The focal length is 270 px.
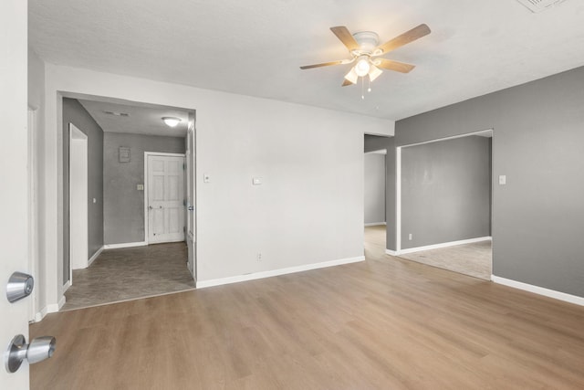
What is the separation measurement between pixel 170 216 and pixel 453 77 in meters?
6.40

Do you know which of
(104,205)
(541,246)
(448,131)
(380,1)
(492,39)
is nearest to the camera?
(380,1)

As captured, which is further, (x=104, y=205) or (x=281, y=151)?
(x=104, y=205)

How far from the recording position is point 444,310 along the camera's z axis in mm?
2994

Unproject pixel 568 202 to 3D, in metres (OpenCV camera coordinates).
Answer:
(3.28, 0.09, 3.24)

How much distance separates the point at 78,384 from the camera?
1898 mm

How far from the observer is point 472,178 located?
21.8 ft

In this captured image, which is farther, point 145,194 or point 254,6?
point 145,194

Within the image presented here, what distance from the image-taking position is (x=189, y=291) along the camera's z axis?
3.59 meters

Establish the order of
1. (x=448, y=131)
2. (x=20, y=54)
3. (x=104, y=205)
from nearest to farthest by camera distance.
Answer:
1. (x=20, y=54)
2. (x=448, y=131)
3. (x=104, y=205)

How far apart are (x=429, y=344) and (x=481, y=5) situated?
275 centimetres

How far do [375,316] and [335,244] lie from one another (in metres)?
1.99

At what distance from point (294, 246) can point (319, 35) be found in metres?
3.00

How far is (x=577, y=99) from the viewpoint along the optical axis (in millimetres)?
3162

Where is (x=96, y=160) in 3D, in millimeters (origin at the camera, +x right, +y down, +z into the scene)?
(-3891, -689, 5445)

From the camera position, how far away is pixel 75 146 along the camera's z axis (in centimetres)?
462

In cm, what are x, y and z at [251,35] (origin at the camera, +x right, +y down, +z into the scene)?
(-36, -143, 246)

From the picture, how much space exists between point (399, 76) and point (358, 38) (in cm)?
114

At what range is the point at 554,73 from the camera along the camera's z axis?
3285 millimetres

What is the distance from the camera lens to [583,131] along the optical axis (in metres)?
3.13

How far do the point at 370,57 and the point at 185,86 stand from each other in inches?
94.3

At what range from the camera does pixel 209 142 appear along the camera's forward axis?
12.4 ft

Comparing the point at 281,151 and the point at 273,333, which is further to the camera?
the point at 281,151
